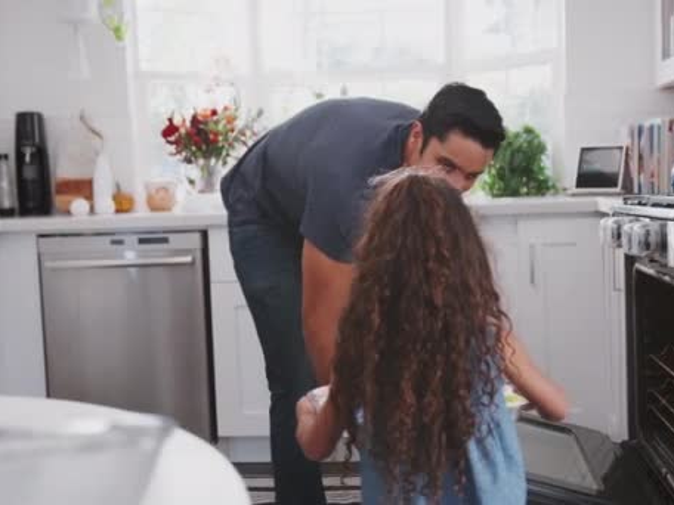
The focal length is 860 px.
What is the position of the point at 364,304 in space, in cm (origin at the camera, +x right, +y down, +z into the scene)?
(4, 7, 112)

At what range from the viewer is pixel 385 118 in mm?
1538

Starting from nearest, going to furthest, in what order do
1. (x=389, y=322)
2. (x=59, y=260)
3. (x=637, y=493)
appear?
1. (x=389, y=322)
2. (x=637, y=493)
3. (x=59, y=260)

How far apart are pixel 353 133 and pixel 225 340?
154 cm

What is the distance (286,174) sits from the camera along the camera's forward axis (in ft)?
5.71

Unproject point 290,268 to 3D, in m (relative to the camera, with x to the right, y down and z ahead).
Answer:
(-0.10, 0.03, 1.85)

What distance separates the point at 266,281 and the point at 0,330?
1.57 m

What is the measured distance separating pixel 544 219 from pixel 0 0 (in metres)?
2.33

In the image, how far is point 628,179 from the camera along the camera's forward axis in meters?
3.15

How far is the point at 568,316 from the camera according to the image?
283 centimetres

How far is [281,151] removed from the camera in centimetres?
174

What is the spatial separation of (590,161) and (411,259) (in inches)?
92.2

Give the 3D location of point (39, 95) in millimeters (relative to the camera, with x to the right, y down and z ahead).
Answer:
(-1210, -640, 3523)

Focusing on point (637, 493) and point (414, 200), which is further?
point (637, 493)

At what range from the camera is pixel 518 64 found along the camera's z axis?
358cm

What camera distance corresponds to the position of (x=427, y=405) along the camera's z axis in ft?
3.55

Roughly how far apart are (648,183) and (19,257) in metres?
2.21

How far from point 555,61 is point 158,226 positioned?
1760mm

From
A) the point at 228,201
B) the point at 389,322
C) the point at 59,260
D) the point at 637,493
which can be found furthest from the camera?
the point at 59,260

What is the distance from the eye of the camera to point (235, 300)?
2873 millimetres

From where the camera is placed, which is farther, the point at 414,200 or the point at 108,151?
the point at 108,151

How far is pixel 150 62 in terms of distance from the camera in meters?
3.69

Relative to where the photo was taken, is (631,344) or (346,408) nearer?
(346,408)
